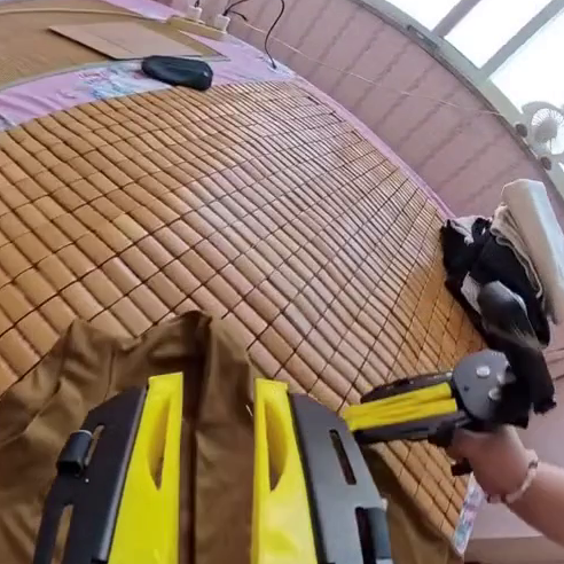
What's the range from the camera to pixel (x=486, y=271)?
Maybe 64.4 cm.

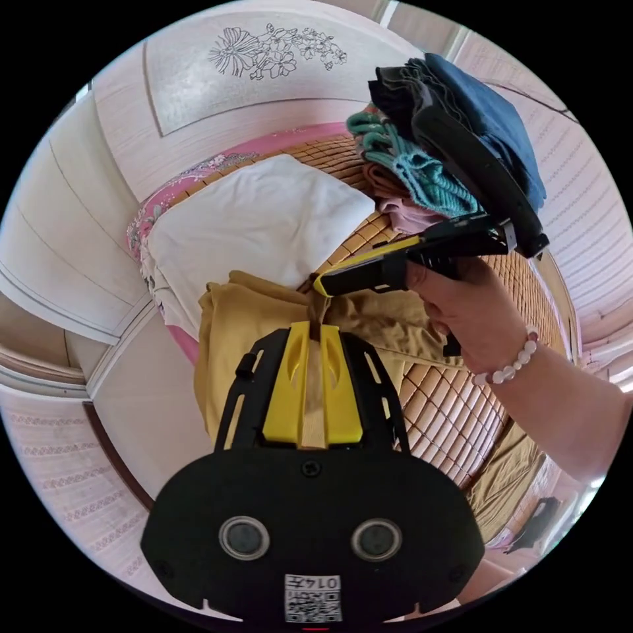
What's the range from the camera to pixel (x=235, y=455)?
Maybe 4.7 cm.

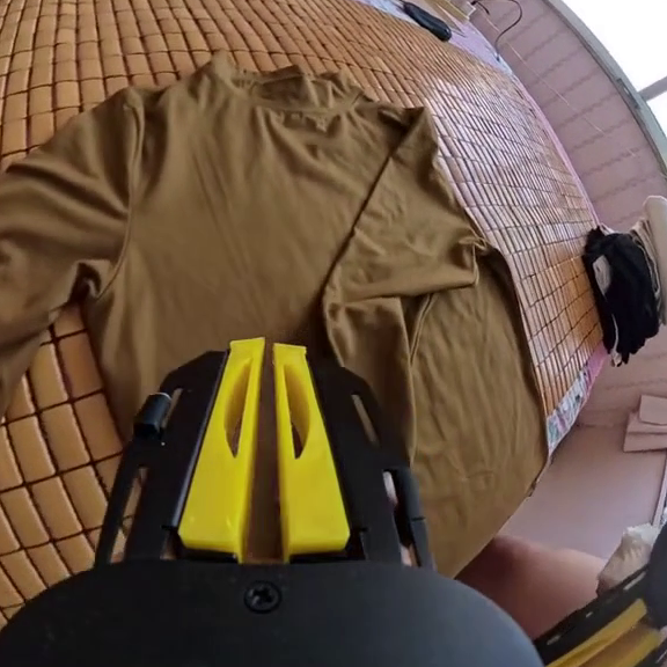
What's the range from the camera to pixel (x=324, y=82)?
Maybe 27.3 cm.

